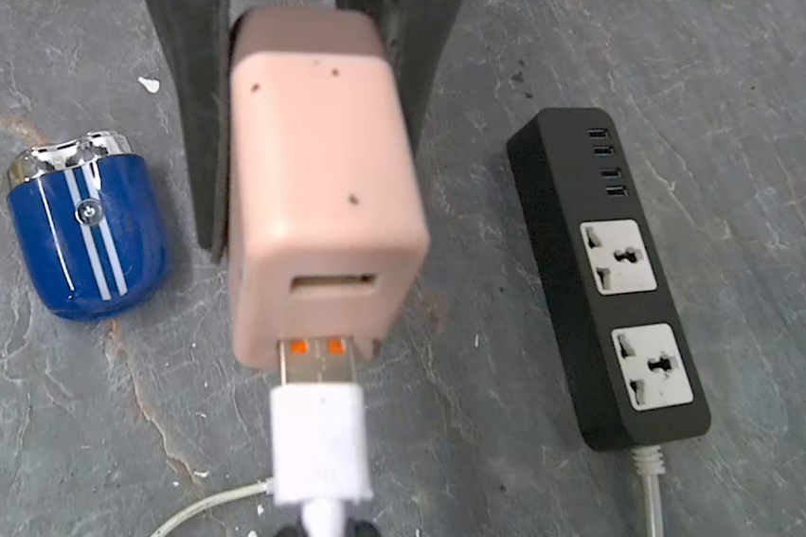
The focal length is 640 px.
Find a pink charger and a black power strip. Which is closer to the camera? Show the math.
Pink charger: at (325, 205), depth ≈ 8.4 cm
Black power strip: at (635, 383), depth ≈ 29.1 cm
Compare the depths: 8.4 < 29.1
Closer: pink charger
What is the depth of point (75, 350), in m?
0.262
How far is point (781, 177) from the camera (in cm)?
40.4
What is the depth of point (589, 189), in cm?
32.2
